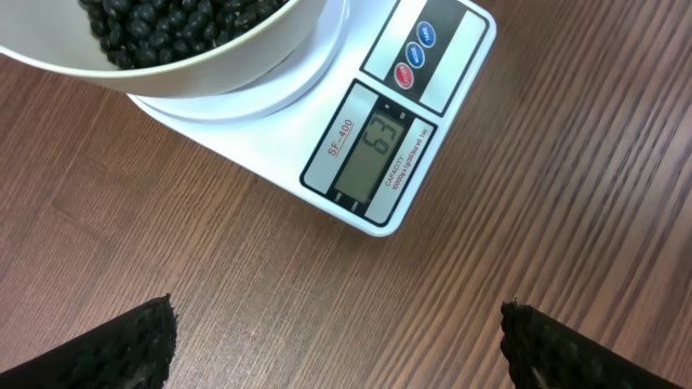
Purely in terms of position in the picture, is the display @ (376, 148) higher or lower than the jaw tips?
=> Higher
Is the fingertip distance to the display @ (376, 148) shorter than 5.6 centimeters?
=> No
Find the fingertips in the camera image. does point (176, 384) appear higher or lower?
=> Lower
